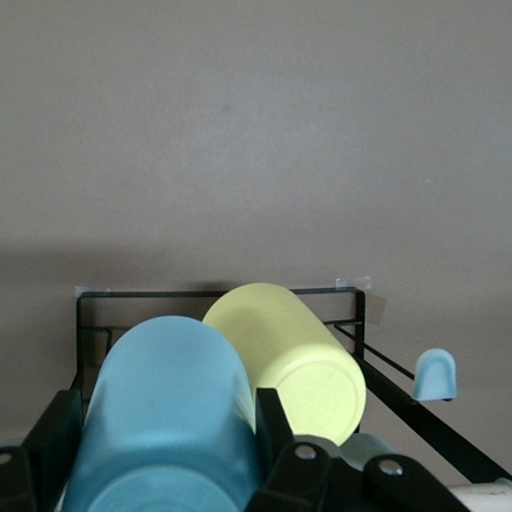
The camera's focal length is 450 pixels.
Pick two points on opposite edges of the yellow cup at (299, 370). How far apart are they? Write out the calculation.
Actual span ≈ 9.9 cm
Endpoints: (230, 292), (353, 431)
Span in the image = sqrt((353 - 230)^2 + (431 - 292)^2) = 186 px
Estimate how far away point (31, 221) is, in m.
0.341
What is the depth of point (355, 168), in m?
0.368
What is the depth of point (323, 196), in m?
0.367
